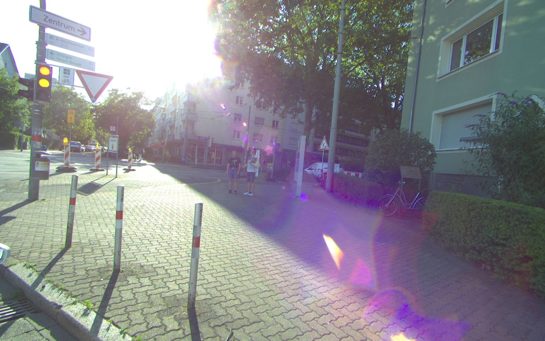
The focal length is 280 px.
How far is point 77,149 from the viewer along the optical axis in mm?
52408

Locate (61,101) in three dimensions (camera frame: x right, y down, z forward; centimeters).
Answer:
(-5196, -1794, 6844)

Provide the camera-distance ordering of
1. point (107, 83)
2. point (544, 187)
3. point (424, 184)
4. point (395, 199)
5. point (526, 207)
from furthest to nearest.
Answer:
1. point (424, 184)
2. point (395, 199)
3. point (107, 83)
4. point (544, 187)
5. point (526, 207)

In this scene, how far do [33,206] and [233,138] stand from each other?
4079 centimetres

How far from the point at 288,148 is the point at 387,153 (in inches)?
1665

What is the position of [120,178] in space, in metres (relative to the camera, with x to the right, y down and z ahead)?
(-6.86, 0.02, 12.54)

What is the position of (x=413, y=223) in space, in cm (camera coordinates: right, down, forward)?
(394, 123, 789)

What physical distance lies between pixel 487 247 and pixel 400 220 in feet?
13.4

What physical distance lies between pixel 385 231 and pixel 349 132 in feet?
190

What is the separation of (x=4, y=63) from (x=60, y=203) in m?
67.3

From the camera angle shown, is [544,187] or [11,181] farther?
[11,181]

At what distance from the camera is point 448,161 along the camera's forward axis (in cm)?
1057

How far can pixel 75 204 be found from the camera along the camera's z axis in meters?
6.68

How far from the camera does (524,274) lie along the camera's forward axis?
12.6 ft

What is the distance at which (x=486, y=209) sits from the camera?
424 centimetres

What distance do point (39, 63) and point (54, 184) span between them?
407 centimetres

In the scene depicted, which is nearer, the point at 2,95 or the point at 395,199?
the point at 395,199

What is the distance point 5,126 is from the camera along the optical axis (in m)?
36.1

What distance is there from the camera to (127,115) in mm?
49444

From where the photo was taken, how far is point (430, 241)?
599 centimetres

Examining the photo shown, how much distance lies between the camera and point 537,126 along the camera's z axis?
4.60 m

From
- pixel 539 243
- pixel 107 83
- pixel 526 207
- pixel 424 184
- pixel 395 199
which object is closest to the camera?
pixel 539 243

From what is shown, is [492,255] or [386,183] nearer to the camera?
[492,255]
